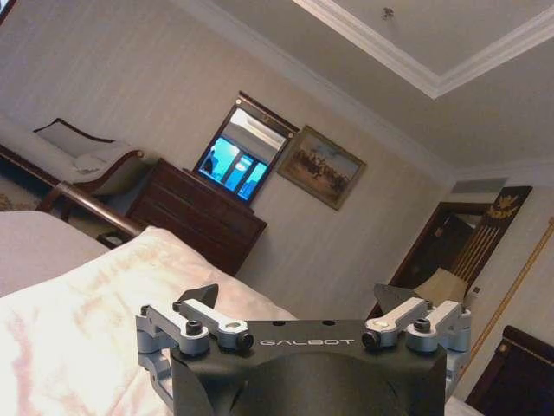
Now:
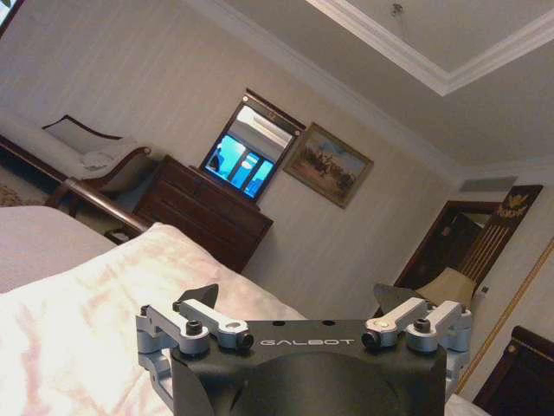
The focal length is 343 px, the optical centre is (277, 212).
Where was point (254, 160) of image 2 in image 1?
[248, 162]
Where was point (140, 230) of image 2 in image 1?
[133, 234]
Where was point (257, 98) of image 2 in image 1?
[250, 101]
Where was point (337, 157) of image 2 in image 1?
[330, 159]
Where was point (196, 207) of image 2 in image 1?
[189, 210]
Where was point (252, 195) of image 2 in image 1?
[246, 197]
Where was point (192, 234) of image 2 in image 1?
[186, 237]
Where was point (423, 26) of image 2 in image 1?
[414, 30]
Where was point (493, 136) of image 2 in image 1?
[484, 138]
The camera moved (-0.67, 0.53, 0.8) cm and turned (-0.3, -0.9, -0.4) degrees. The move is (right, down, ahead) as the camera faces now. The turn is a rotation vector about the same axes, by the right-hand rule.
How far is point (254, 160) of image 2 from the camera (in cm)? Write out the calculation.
In image 1: (248, 162)
Lens distortion: small
With the camera's turn undone = (248, 162) rotated by (0.3, 0.9, 0.4) degrees = (254, 160)
Parallax in x = 254 - 254 = 0 px, too small to triangulate
Depth by eye ≈ 362.7 cm
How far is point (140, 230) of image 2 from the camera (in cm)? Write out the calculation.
In image 1: (133, 234)
Lens distortion: small
With the camera's turn undone = (133, 234) rotated by (0.3, 0.9, 0.4) degrees = (139, 231)
Parallax in x = 139 - 140 = -1 px, too small to triangulate
Depth by eye ≈ 169.3 cm
